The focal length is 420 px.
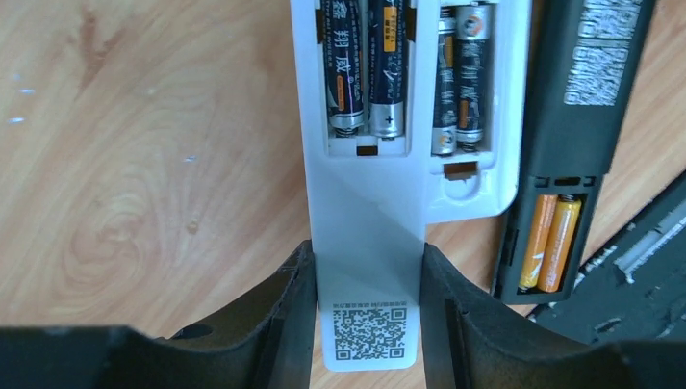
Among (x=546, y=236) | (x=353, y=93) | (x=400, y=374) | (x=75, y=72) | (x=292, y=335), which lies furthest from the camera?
(x=400, y=374)

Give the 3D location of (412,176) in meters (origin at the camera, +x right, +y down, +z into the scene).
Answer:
(0.020, -0.005, 0.116)

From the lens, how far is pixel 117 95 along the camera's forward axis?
14.2cm

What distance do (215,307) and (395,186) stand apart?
0.337 feet

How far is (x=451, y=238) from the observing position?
0.171 m

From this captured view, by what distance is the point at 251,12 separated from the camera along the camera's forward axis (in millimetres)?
134

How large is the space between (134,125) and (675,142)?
20.9 centimetres

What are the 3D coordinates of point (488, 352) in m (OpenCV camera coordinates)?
(0.021, 0.023, 0.059)

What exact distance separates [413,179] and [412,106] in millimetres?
21

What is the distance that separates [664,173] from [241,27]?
0.178 metres

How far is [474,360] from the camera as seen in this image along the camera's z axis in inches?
2.55

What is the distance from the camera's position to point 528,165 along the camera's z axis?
149mm

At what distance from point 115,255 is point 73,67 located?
0.069 meters

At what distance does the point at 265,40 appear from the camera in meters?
0.138

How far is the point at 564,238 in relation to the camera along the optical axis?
15.9cm

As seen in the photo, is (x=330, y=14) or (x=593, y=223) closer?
(x=330, y=14)

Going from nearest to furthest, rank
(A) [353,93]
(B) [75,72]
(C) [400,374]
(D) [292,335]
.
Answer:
(D) [292,335]
(A) [353,93]
(B) [75,72]
(C) [400,374]

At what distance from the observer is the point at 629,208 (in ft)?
0.565

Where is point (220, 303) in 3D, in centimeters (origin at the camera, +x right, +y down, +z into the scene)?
(-5.0, 4.5, 17.6)

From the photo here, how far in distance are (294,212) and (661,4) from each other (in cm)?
15.4

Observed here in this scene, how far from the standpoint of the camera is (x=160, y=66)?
139mm

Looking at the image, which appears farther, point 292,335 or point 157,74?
point 157,74

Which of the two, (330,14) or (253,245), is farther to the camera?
(253,245)
